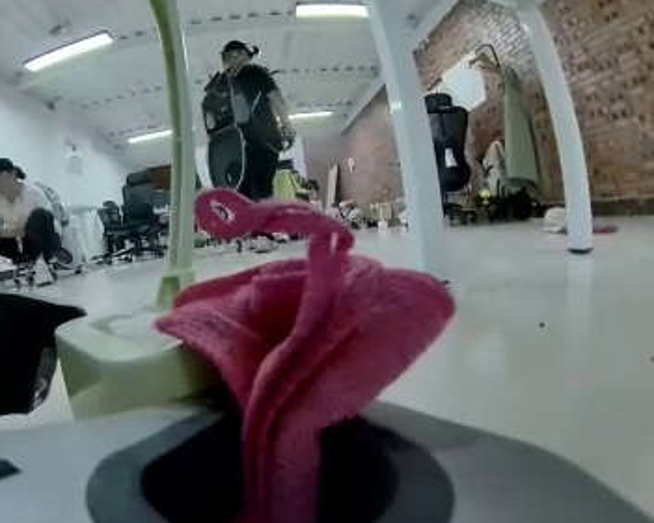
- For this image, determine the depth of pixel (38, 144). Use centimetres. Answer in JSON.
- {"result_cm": 262.1}
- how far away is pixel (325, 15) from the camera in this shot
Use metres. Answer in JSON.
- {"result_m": 2.983}
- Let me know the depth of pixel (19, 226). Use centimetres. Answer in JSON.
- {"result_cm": 117.8}
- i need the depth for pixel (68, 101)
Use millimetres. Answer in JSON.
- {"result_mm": 3117}
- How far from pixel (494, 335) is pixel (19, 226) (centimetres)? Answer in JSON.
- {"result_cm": 239.1}
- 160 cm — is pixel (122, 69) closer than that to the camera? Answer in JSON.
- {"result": false}
